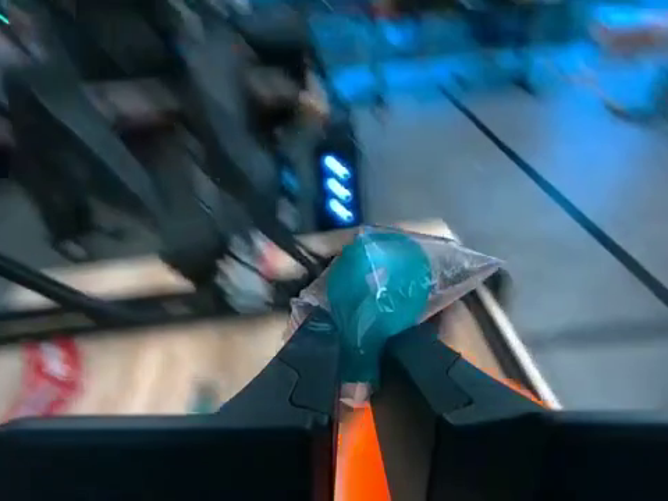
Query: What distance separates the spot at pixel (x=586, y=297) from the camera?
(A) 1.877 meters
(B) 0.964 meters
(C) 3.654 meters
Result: A
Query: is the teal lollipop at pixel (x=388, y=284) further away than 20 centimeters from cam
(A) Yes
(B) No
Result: B
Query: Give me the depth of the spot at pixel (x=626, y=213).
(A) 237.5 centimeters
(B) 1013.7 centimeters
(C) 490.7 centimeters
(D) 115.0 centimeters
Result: A
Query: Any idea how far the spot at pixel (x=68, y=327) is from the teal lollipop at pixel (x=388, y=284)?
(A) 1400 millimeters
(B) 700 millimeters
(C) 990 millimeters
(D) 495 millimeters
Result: B
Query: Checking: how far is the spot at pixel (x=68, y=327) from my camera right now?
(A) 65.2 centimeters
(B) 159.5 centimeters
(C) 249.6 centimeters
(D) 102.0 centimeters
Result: A
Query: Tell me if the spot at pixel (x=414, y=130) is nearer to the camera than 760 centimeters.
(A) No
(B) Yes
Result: B
